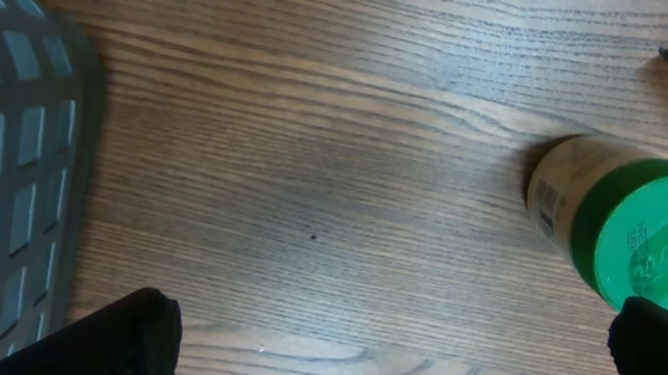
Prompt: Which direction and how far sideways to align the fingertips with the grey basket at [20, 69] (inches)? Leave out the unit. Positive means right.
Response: -5.1

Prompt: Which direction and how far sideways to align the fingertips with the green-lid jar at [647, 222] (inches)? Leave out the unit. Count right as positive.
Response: +4.0

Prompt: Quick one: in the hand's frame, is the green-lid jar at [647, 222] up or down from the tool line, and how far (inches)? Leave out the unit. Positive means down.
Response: +1.2

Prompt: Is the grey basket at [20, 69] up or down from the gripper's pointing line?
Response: up

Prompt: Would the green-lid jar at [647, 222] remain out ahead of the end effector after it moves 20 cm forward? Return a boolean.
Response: false

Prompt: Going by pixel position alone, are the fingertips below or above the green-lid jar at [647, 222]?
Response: below

